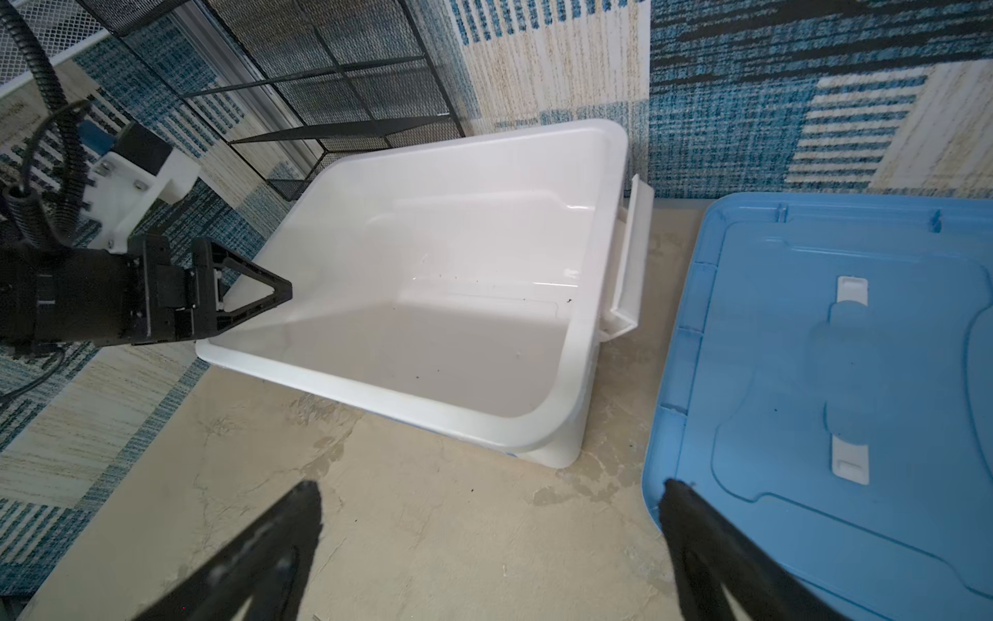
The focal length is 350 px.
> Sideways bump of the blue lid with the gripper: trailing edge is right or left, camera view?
left
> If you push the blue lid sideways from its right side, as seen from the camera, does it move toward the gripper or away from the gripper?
toward the gripper
